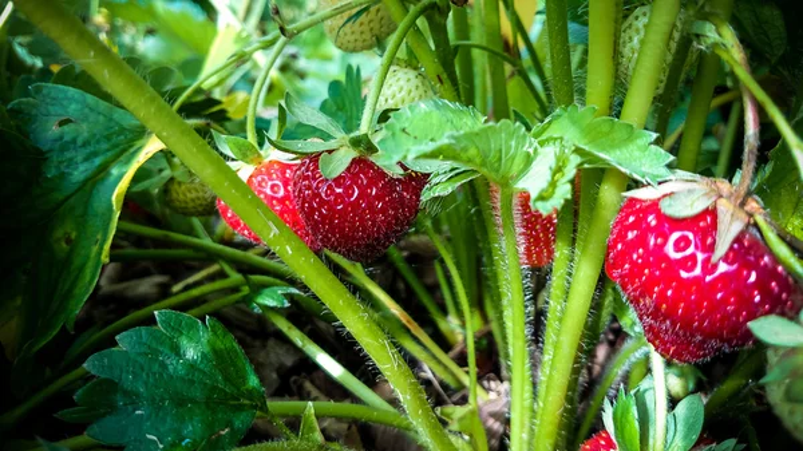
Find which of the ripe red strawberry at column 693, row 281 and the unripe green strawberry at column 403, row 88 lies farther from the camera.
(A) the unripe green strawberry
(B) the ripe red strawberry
A
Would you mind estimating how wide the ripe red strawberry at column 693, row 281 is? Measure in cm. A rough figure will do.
4 cm
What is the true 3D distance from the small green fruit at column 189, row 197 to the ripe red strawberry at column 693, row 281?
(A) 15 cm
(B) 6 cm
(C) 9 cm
A
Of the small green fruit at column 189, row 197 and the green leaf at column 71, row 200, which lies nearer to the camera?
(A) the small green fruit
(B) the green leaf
B
